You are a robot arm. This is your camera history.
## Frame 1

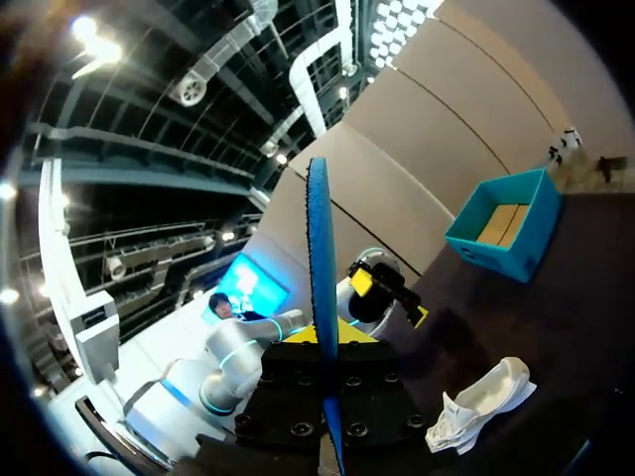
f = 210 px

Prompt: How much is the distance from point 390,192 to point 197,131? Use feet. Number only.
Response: 13.6

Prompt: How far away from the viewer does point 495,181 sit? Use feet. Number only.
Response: 1.9

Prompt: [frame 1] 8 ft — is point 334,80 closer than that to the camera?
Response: No

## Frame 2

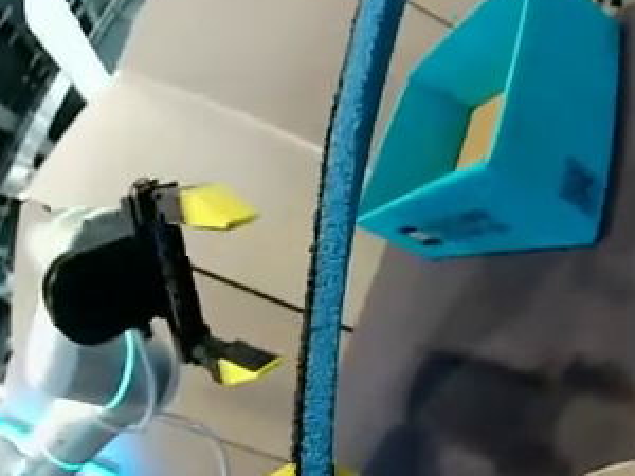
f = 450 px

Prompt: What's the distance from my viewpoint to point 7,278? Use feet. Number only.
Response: 17.6

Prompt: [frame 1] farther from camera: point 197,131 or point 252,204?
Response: point 252,204

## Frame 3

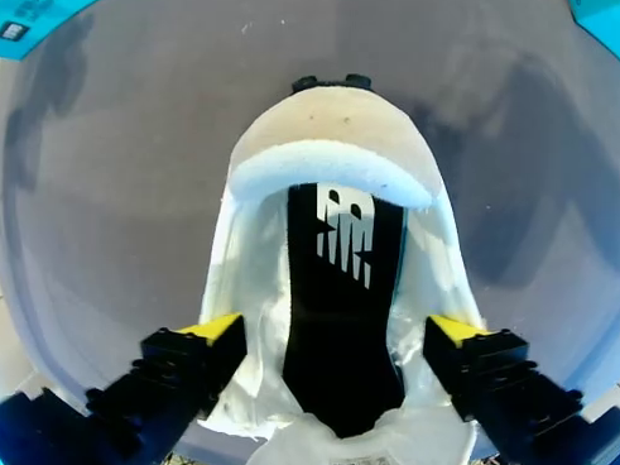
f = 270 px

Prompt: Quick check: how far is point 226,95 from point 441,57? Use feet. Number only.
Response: 0.5

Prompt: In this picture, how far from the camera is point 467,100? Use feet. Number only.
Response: 0.5

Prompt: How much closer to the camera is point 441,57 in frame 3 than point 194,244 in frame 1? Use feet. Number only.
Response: 16.8

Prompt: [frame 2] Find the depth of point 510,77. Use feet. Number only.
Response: 1.1

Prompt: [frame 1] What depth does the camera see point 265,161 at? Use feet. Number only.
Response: 19.6

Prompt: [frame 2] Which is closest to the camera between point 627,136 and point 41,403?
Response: point 627,136

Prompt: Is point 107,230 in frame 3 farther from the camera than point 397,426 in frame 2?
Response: No

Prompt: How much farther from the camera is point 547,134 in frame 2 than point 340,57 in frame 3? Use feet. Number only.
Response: 0.7

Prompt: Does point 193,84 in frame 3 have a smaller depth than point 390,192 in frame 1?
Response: Yes

